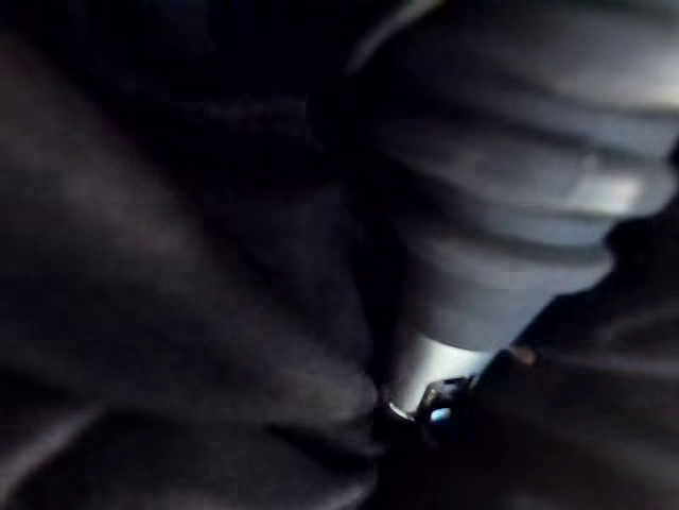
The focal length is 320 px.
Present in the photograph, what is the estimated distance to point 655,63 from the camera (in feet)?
0.11

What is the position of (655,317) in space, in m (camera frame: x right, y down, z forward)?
(0.061, 0.010, 0.063)

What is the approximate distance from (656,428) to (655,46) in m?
0.08

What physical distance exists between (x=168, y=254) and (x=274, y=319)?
0.83 inches

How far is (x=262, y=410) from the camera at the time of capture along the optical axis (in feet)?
0.20

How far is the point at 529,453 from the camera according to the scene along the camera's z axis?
75 mm

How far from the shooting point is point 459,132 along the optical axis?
42mm

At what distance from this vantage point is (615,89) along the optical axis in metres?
0.04

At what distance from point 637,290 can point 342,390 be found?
61 mm

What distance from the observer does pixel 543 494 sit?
0.07 meters

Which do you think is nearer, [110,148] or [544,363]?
[110,148]

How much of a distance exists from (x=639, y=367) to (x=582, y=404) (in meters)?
0.02

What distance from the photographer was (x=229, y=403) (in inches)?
2.28

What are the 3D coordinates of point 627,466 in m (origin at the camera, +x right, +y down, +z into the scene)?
(0.061, 0.044, 0.069)

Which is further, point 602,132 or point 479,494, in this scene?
point 479,494

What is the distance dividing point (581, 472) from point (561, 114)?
77mm

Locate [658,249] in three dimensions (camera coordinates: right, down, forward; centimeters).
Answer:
(7.1, -0.4, 7.3)

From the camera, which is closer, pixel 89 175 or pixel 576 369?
pixel 89 175

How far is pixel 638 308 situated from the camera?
6.2 centimetres

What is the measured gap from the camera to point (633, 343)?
63mm

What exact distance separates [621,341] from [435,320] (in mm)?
38
